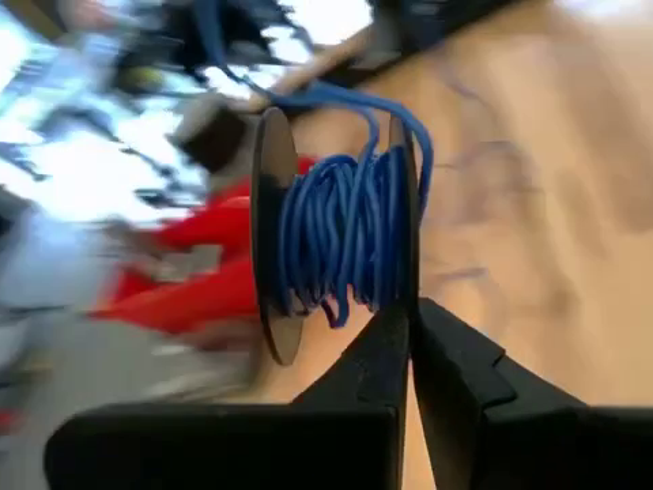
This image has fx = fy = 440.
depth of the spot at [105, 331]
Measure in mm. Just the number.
2490

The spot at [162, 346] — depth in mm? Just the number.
533

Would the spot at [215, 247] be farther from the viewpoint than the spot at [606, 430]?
yes

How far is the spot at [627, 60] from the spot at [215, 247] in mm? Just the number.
452

